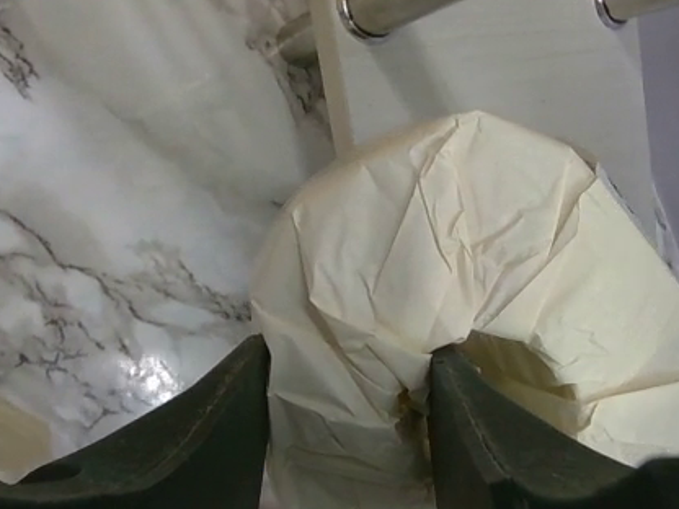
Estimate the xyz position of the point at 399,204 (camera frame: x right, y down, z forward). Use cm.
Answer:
(1.2, -1.0, 13.3)

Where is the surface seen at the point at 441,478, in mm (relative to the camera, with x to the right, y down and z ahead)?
(19, 42, 117)

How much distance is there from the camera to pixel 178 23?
11.49 inches

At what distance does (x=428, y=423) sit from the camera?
0.460 ft

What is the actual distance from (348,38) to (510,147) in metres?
0.14

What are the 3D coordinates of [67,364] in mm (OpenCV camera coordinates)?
(-115, 47, 276)

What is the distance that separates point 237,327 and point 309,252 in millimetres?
188

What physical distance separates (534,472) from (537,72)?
0.28 meters

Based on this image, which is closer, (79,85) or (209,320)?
(79,85)

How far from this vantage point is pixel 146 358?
0.29 m

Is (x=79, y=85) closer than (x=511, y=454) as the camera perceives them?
No

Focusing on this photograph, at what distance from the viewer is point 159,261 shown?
0.29m

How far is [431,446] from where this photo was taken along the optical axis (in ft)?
0.44

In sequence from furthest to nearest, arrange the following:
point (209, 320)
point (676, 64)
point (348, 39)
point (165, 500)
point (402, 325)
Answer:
1. point (676, 64)
2. point (209, 320)
3. point (348, 39)
4. point (402, 325)
5. point (165, 500)

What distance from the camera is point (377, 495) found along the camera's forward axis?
143mm

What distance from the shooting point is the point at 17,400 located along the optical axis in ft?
0.88

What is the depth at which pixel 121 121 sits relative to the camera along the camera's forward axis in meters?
0.28

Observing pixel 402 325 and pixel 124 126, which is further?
pixel 124 126

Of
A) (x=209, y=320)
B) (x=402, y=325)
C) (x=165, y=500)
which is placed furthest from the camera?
(x=209, y=320)

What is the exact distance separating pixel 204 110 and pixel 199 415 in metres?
0.23

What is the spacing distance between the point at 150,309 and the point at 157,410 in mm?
201

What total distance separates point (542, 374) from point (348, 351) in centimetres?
4.5

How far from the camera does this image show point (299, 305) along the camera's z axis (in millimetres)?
136
